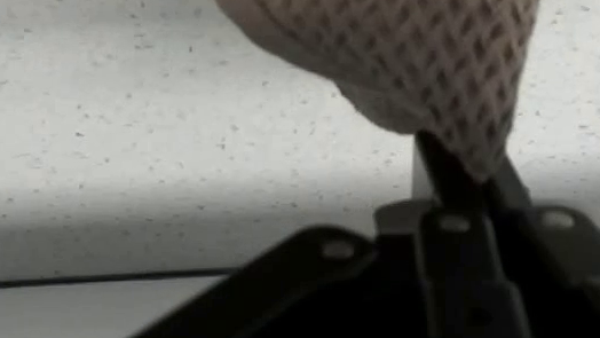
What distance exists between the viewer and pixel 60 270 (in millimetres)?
419

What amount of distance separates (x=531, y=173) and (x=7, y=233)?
9.23 inches

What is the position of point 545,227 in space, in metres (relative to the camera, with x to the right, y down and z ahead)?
(0.037, 0.009, 0.127)

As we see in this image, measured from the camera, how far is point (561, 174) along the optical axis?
0.356 metres

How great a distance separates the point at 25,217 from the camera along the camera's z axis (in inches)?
14.68

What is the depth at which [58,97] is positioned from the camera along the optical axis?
11.78 inches

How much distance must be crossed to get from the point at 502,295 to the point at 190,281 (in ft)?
1.109

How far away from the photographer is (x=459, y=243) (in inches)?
4.69

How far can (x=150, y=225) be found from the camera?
383 millimetres

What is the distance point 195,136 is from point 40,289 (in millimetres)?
155

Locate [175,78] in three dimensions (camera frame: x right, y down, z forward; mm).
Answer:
(-43, -32, 291)

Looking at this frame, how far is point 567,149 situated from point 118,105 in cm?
17.9

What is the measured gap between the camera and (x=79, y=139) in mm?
321

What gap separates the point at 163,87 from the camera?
0.971 feet

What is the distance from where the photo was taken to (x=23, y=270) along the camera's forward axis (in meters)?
0.418

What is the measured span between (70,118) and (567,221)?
22.2 centimetres

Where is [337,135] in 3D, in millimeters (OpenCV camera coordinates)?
(15, -13, 326)
